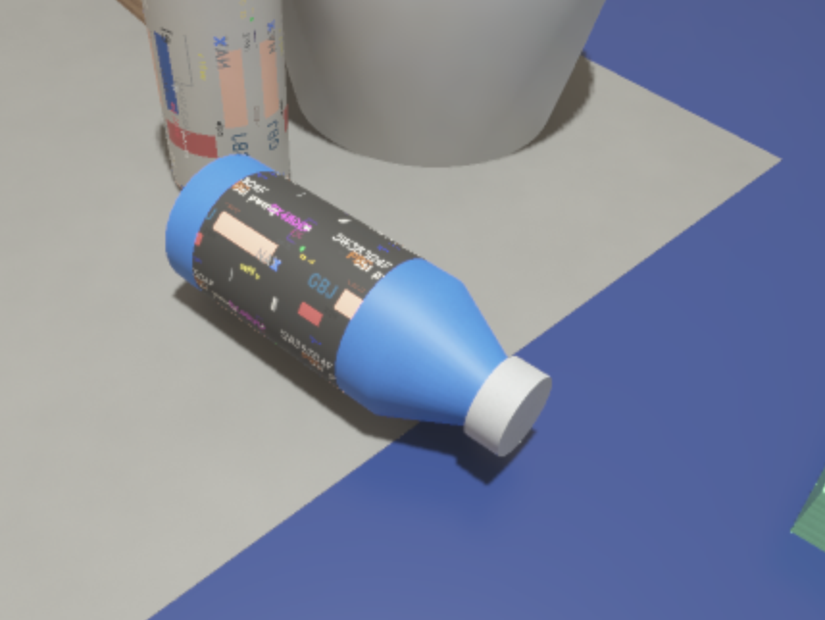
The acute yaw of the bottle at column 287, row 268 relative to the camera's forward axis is 55°.
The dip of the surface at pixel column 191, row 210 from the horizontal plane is 43°.
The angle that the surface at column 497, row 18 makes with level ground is 80°.
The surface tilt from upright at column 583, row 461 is 90°.
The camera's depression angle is 45°.
